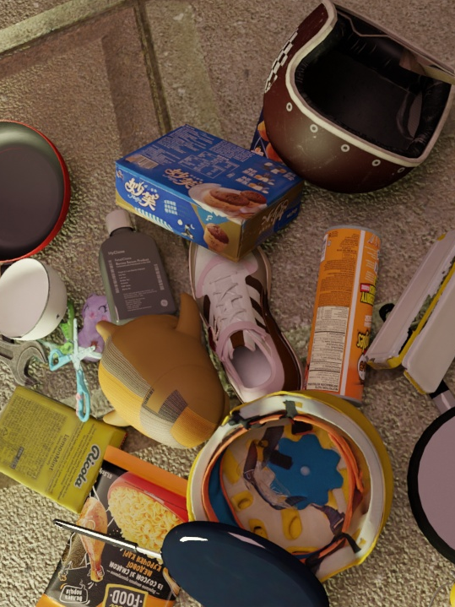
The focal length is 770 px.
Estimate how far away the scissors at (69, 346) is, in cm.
106.8
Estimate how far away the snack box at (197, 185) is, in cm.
103.2
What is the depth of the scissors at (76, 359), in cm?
102.8
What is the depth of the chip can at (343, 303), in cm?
96.7
